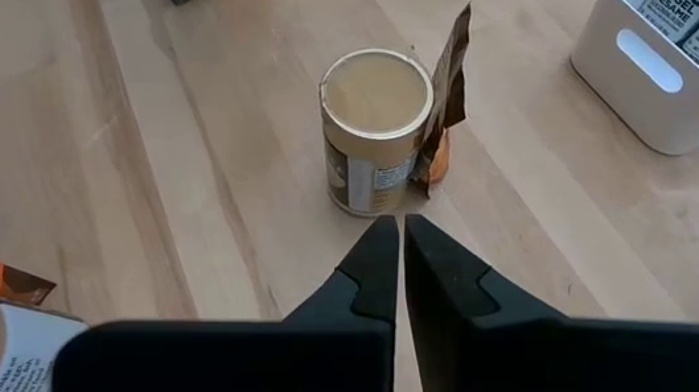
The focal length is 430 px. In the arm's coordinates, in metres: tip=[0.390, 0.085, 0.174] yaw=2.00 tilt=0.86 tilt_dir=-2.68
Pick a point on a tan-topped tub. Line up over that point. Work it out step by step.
Tan-topped tub: at (376, 129)
Going straight down, the gripper lands at: (388, 326)
Offset right in the image: about -0.004 m
Offset up in the image: about 0.077 m
Image right, in the arm's axes = (cos(yaw), sin(yaw)) = (cos(2.00), sin(2.00)) = (-0.416, 0.909)
Image up, in the arm's axes = (-sin(yaw), cos(yaw)) = (-0.909, -0.416)
Move = offset right * image right + offset up * image up = -0.004 * (-0.416, 0.909) + 0.077 * (-0.909, -0.416) = (-0.068, -0.036) m
New position = tip + move = (0.390, 0.085) + (-0.068, -0.036) = (0.322, 0.049) m
Distance to move = sqrt((-0.068)^2 + (-0.036)^2) = 0.077 m
Lined up before moving (within 0.02 m)? 0.077 >= 0.02, so no
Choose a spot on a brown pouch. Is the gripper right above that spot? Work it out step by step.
Brown pouch: at (448, 80)
Going straight down, the gripper lands at: (388, 326)
Offset right in the image: about 0.034 m
Offset up in the image: about 0.108 m
Image right, in the arm's axes = (cos(yaw), sin(yaw)) = (cos(2.00), sin(2.00)) = (-0.416, 0.909)
Image up, in the arm's axes = (-sin(yaw), cos(yaw)) = (-0.909, -0.416)
Move = offset right * image right + offset up * image up = 0.034 * (-0.416, 0.909) + 0.108 * (-0.909, -0.416) = (-0.112, -0.014) m
New position = tip + move = (0.390, 0.085) + (-0.112, -0.014) = (0.278, 0.071) m
Distance to move = sqrt((-0.112)^2 + (-0.014)^2) = 0.113 m
Lined up (within 0.02 m)? 0.113 >= 0.02, so no
